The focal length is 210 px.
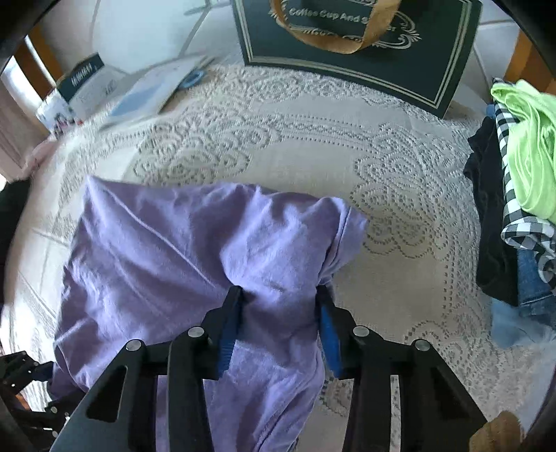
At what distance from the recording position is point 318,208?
0.125 m

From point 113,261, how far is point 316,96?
0.256 meters

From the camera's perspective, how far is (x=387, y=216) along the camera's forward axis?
140 mm

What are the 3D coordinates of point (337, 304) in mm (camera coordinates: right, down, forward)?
(38, 42, 123)

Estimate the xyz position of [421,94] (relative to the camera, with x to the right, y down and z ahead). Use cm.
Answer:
(16.9, -16.4, 16.3)

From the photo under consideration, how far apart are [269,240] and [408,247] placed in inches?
3.83

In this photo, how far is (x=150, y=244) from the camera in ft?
0.435

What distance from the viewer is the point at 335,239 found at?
0.122 m

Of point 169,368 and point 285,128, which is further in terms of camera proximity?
point 285,128

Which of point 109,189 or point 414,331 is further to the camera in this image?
point 109,189

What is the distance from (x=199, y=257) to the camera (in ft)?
0.422

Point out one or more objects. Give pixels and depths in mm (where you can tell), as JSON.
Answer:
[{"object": "garment", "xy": [195, 250], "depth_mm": 129}, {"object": "dark gift bag", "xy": [354, 42]}]

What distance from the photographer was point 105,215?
0.150 m

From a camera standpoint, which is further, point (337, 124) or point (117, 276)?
point (337, 124)

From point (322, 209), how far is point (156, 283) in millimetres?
119

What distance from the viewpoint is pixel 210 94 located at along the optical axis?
0.724 ft

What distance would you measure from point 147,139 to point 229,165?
13.1 cm

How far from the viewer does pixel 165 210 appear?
0.146 meters
